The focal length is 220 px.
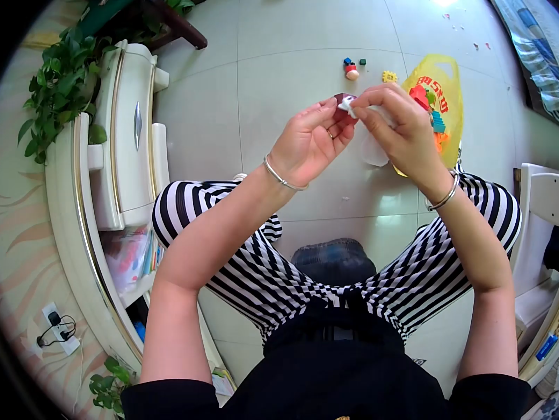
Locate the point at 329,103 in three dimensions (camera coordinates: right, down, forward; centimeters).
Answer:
(5.6, -12.5, 22.5)

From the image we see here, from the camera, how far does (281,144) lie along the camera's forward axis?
23.8 centimetres

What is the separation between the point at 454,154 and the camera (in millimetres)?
331

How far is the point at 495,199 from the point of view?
0.214m

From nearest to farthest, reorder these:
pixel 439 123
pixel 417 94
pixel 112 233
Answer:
pixel 417 94 → pixel 439 123 → pixel 112 233

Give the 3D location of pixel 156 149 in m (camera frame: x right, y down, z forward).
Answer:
(-0.429, -0.209, 0.637)

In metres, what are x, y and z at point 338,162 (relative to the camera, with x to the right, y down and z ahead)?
(0.180, -0.149, 0.638)

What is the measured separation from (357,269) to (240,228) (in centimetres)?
36.5

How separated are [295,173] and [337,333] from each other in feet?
0.855

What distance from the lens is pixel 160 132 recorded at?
63.1 cm

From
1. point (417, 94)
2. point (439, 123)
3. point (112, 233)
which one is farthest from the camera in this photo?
point (112, 233)

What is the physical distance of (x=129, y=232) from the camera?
58.6 centimetres

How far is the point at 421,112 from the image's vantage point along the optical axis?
0.529ft

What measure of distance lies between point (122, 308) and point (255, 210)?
1.649 ft

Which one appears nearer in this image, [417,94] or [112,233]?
[417,94]

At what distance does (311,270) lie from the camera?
539 millimetres

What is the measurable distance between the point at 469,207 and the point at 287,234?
574mm

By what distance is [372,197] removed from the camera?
0.684 metres

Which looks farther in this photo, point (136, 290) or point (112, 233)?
point (112, 233)

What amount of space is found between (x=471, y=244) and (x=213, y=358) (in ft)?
3.561

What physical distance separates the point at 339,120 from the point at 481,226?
0.232m

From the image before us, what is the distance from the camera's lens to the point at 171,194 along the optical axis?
0.294m
